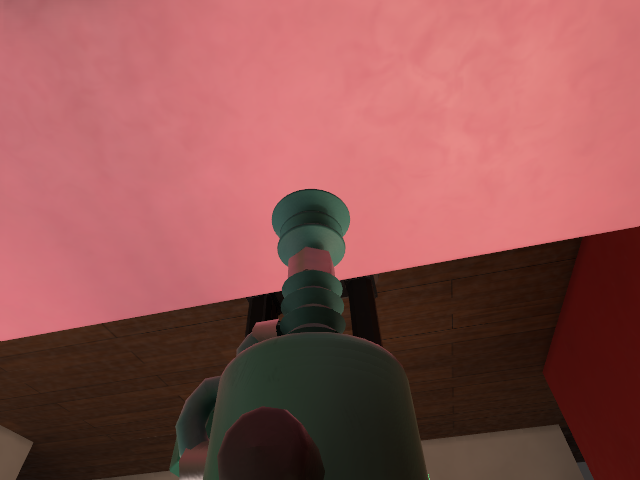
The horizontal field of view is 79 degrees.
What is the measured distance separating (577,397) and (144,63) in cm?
230.9

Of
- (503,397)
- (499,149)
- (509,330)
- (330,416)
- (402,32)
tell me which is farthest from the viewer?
(503,397)

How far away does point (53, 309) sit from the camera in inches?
22.07

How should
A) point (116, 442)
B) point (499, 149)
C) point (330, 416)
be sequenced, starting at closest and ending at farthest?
point (330, 416) < point (499, 149) < point (116, 442)

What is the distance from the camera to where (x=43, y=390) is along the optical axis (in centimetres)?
229.7

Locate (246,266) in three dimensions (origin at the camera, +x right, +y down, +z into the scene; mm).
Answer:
(-96, 35, 512)

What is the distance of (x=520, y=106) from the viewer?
0.374 metres

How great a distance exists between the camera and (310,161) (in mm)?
408

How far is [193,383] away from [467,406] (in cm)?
177.6

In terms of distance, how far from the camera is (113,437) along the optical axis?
9.140 ft

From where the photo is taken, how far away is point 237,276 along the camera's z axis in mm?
524

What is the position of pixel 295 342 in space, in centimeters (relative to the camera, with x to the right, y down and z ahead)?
(-0.4, 1.8, 7.0)

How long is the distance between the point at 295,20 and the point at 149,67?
0.437 feet

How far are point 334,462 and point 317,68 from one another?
1.121 feet

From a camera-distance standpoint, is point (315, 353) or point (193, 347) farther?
point (193, 347)

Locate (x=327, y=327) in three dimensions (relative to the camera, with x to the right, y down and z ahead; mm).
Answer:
(2, 20, 87)

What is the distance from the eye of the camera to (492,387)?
2.436 m

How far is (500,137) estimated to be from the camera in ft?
1.297

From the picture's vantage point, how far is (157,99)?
359mm

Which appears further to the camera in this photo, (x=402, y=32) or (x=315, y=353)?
(x=402, y=32)

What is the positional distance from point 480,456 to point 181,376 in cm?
218.6

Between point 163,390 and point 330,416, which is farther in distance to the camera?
point 163,390
